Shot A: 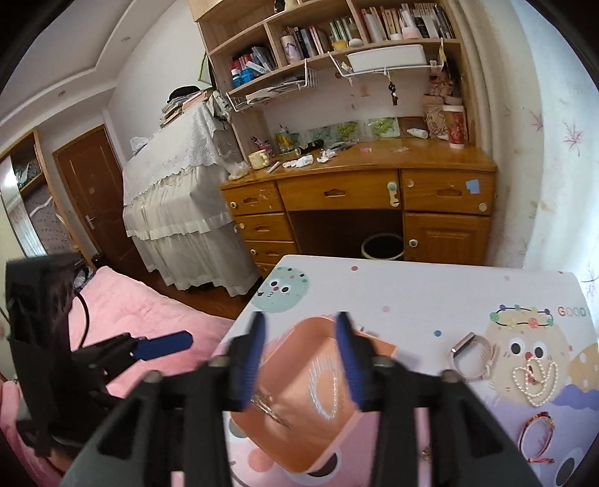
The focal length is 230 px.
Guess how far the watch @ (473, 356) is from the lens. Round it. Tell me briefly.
Maybe 8 inches.

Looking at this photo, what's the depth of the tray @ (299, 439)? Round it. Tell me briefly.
Somewhere near 8 inches.

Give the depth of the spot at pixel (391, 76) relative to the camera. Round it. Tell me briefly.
Roughly 31 inches.

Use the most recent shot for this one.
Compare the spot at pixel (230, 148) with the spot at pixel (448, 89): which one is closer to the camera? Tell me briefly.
the spot at pixel (448, 89)

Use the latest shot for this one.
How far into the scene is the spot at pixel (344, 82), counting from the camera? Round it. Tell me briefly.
36 inches from the camera.

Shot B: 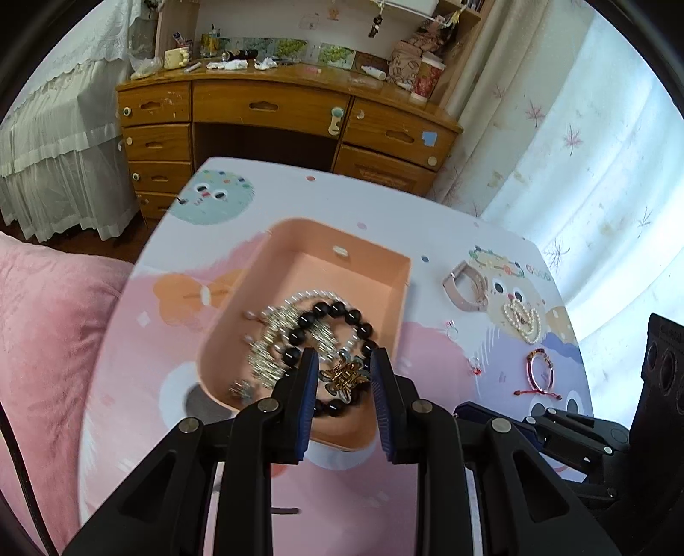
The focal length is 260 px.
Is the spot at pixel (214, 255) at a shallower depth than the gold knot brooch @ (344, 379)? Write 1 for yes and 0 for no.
0

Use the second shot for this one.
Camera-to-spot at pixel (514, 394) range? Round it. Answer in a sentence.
It's 9 inches away.

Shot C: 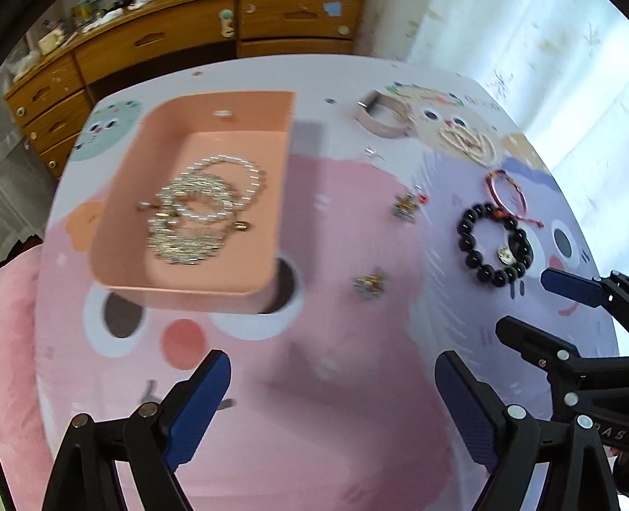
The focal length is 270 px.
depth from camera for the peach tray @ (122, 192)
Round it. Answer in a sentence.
I'd estimate 6 inches.

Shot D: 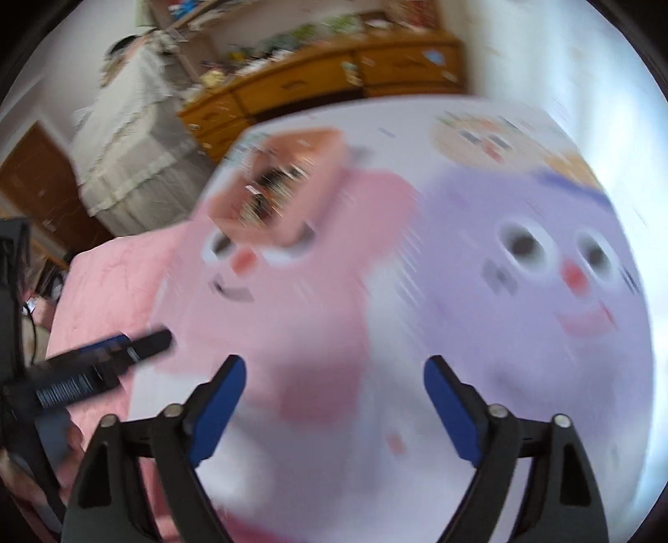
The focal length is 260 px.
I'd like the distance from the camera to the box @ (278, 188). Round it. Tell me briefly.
Close to 12 inches.

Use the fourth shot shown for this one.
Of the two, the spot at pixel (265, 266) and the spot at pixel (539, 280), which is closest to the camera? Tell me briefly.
The spot at pixel (539, 280).

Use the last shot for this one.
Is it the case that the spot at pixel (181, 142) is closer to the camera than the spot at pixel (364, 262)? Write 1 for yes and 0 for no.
0

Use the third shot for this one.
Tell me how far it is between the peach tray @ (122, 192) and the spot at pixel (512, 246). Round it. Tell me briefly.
About 13 inches, straight-line.

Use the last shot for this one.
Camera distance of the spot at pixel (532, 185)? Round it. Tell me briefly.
9 inches, roughly.

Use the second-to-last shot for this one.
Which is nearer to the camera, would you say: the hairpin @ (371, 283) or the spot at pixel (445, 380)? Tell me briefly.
The spot at pixel (445, 380), I think.

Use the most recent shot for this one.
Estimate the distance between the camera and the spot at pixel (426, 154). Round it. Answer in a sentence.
I'd say 11 inches.

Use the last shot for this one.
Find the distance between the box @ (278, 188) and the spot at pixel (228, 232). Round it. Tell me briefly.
roughly 3 inches

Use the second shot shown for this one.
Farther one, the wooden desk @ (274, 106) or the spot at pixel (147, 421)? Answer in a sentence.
It's the wooden desk @ (274, 106).

